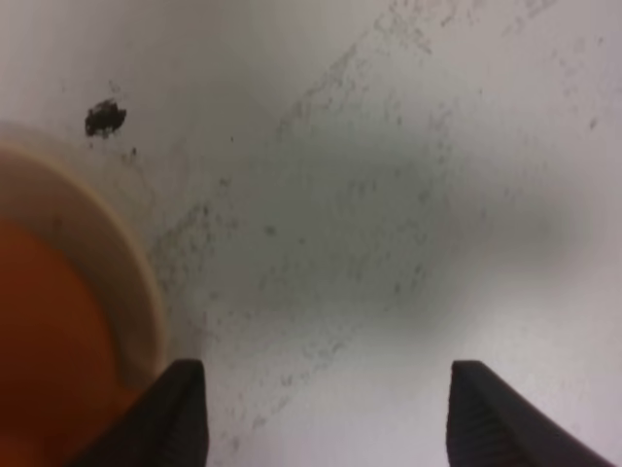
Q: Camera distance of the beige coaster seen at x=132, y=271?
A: around 7.0 inches
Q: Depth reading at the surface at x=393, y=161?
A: around 6.7 inches
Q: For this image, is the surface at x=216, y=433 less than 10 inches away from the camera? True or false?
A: true
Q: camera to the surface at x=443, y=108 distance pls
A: around 6.6 inches
